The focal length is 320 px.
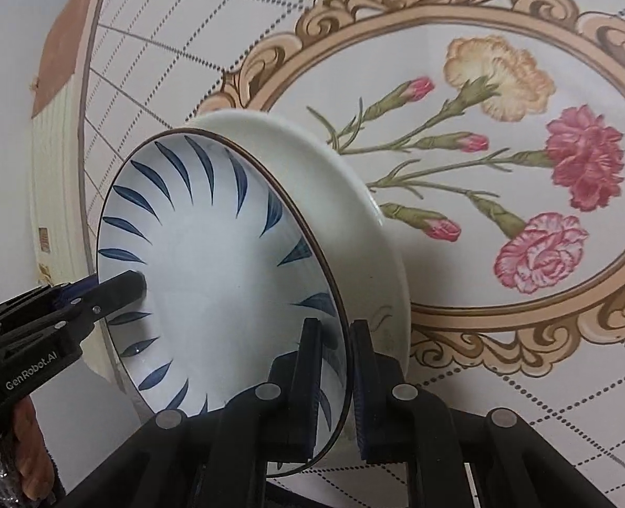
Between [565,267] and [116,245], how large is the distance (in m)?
0.247

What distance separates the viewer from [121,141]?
252 millimetres

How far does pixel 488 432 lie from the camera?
0.199 ft

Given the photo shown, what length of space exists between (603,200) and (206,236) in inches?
7.50

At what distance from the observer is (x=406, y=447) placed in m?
0.064

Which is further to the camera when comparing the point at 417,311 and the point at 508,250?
the point at 417,311

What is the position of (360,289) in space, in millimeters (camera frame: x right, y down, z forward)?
(17, 13, 113)

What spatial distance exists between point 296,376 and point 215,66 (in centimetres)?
19.4

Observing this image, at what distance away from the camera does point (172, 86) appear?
20.5cm

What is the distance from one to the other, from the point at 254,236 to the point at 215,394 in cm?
9.8

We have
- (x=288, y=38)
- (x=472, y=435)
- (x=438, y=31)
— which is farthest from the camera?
(x=288, y=38)

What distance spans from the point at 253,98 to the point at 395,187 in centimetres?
9.9

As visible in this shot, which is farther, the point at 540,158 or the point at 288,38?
the point at 288,38

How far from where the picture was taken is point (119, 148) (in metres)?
0.254

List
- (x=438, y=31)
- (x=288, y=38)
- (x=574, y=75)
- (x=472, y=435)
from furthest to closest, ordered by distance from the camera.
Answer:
1. (x=288, y=38)
2. (x=438, y=31)
3. (x=574, y=75)
4. (x=472, y=435)

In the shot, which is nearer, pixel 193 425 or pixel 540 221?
pixel 193 425

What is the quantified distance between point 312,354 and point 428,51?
0.452 ft

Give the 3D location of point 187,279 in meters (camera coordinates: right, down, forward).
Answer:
(-0.069, 0.014, 0.169)

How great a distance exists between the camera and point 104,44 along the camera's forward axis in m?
0.255

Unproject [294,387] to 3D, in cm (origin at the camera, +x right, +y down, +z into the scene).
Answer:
(-0.5, 3.6, 8.3)

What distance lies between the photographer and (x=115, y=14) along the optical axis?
9.43 inches

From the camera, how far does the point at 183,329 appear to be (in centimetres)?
17.7

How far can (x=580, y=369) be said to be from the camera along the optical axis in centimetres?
11.4
